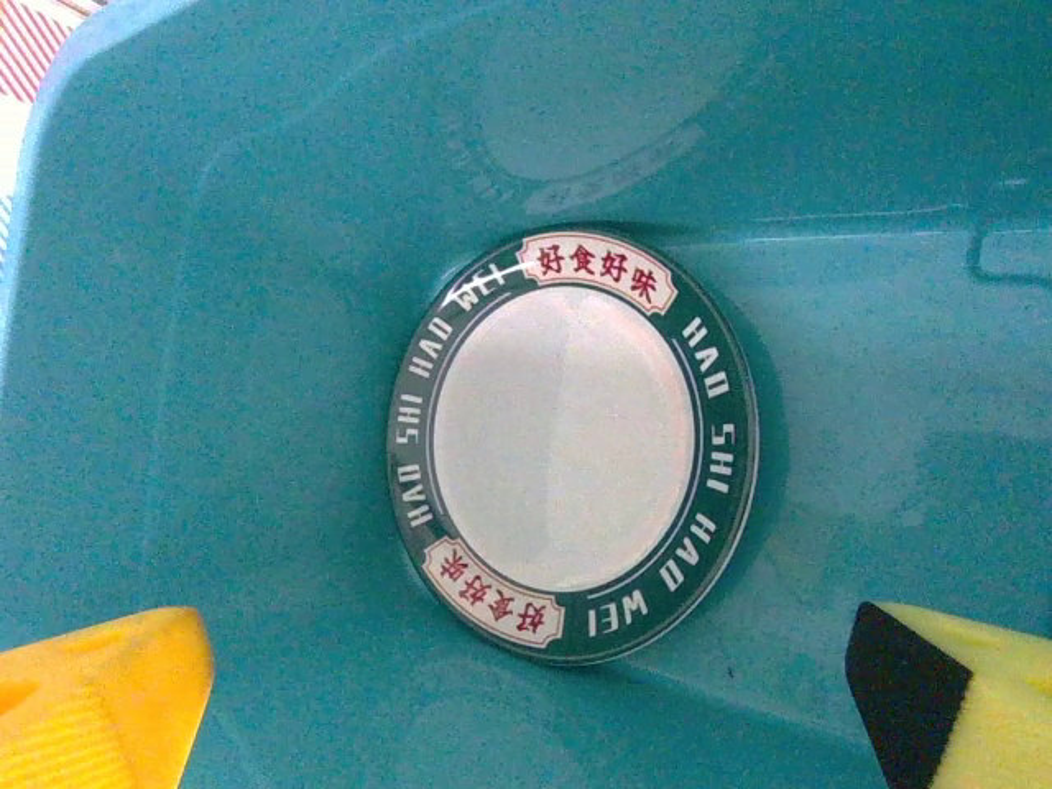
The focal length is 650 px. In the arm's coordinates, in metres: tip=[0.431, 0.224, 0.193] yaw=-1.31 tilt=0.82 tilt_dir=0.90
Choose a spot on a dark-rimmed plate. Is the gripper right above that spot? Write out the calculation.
Dark-rimmed plate: at (569, 452)
Going straight down, the gripper lands at: (778, 556)
Offset right in the image ≈ -0.077 m
Offset up in the image ≈ 0.041 m
Image right, in the arm's axes = (cos(yaw), sin(yaw)) = (cos(-1.31), sin(-1.31)) = (0.258, -0.966)
Image up, in the arm's axes = (-sin(yaw), cos(yaw)) = (0.966, 0.258)
Move = offset right × image right + offset up × image up = -0.077 × (0.258, -0.966) + 0.041 × (0.966, 0.258) = (0.020, 0.085) m
New position = tip + move = (0.431, 0.224) + (0.020, 0.085) = (0.451, 0.309) m
Length of the move = √(0.020² + 0.085²) = 0.087 m
Lined up (within 0.02 m)? 0.087 ≥ 0.02, so no
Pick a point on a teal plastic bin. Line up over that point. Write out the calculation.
Teal plastic bin: at (214, 247)
Going straight down, the gripper lands at: (778, 556)
Offset right in the image ≈ -0.164 m
Offset up in the image ≈ 0.115 m
Image right, in the arm's axes = (cos(yaw), sin(yaw)) = (cos(-1.31), sin(-1.31)) = (0.258, -0.966)
Image up, in the arm's axes = (-sin(yaw), cos(yaw)) = (0.966, 0.258)
Move = offset right × image right + offset up × image up = -0.164 × (0.258, -0.966) + 0.115 × (0.966, 0.258) = (0.069, 0.188) m
New position = tip + move = (0.431, 0.224) + (0.069, 0.188) = (0.500, 0.412) m
Length of the move = √(0.069² + 0.188²) = 0.200 m
Already lined up (within 0.02 m)? 0.200 ≥ 0.02, so no
